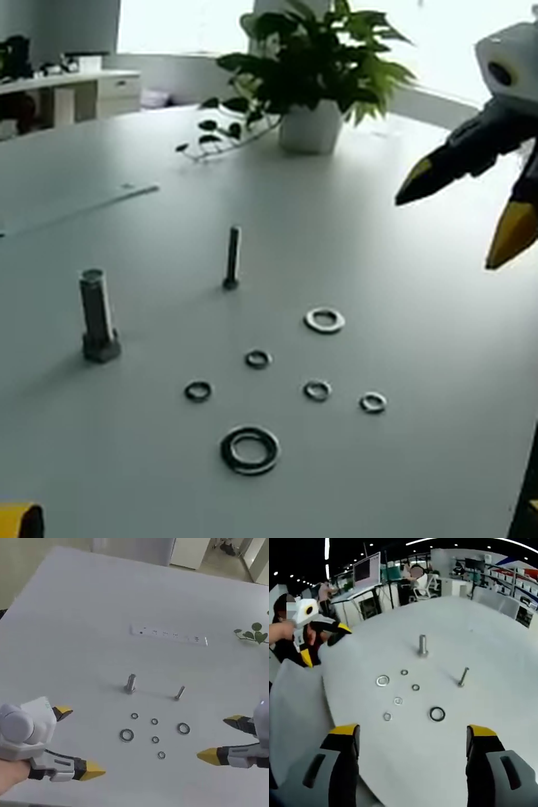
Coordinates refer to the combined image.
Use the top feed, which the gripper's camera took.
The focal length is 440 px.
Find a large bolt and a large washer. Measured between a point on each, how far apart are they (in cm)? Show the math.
Large bolt: pixel (94, 318), depth ≈ 29.6 cm
Large washer: pixel (250, 451), depth ≈ 26.1 cm
Difference across the image ≈ 13.9 cm
Depth difference = 29.6 - 26.1 = 3.5 cm
Total distance = √(difference across the image² + depth difference²) = √(13.9² + 3.5²) = 14.3 cm
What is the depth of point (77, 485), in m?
0.223
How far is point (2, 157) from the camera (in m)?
0.776
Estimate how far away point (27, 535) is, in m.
0.080
